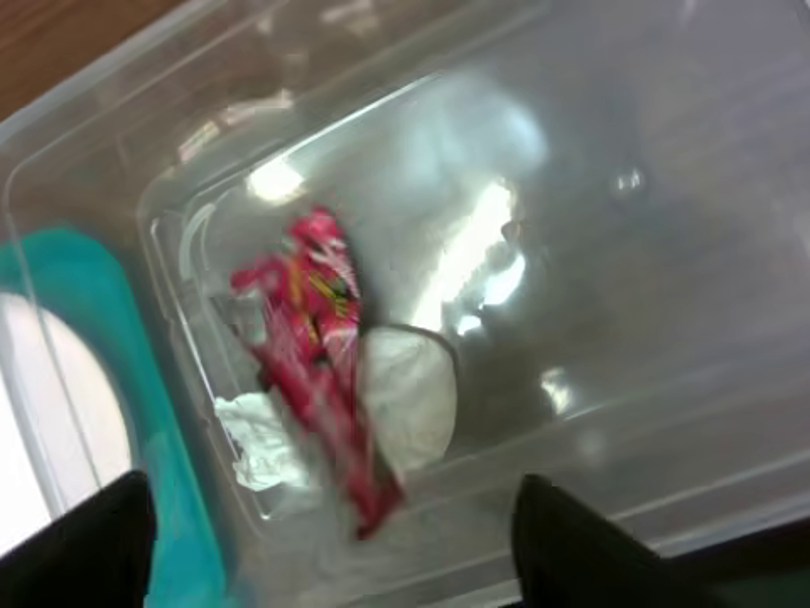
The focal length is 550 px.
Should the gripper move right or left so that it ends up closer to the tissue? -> left
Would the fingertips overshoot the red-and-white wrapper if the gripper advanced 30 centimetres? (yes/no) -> yes
